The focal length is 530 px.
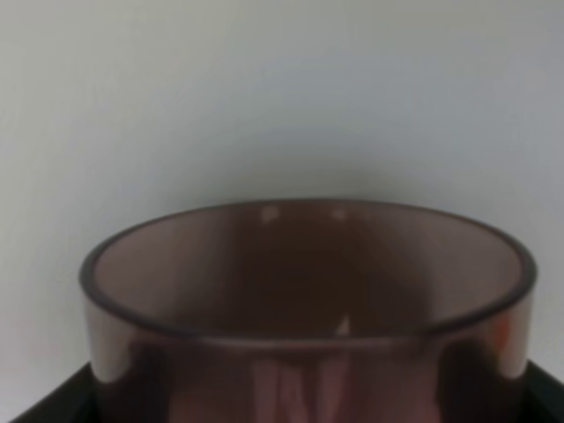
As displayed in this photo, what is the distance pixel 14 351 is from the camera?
0.428 ft

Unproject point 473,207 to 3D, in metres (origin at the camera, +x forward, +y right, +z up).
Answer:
(0.133, 0.046, 0.002)

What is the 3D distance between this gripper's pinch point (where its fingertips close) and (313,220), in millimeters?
30

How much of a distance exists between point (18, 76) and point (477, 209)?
110mm

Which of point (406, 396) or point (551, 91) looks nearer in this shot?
point (406, 396)

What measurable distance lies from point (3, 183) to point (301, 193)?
6.8cm

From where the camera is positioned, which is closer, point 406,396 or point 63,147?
point 406,396

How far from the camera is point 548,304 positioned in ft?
0.462

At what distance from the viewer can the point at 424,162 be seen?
12.9 cm

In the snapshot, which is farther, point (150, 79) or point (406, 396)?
point (150, 79)

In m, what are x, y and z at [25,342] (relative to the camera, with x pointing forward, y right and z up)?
(0.130, -0.063, -0.031)

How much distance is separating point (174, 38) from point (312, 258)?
60mm

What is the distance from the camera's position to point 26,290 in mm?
127

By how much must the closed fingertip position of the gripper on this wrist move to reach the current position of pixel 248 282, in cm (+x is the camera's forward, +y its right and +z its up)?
(0.7, -1.3, 1.4)

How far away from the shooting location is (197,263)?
127 millimetres

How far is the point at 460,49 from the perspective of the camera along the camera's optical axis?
124mm

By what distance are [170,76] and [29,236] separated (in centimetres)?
4.9

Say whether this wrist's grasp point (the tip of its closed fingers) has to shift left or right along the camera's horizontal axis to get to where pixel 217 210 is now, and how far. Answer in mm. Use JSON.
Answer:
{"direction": "left", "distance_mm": 20}

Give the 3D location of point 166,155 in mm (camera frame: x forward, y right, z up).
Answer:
(123, -28, 14)

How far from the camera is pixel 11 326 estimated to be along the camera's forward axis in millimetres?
129

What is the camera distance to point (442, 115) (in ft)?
0.418

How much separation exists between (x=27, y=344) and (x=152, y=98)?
6.7 centimetres

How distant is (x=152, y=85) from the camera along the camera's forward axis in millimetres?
120

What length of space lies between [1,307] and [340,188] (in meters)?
0.085
